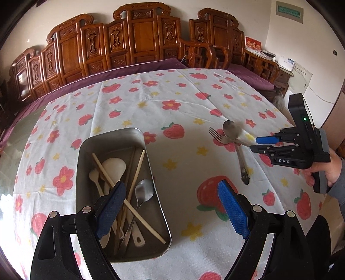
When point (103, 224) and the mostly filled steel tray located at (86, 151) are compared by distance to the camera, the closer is point (103, 224).
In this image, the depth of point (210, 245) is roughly 15.6 cm.
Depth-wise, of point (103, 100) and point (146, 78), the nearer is point (103, 100).
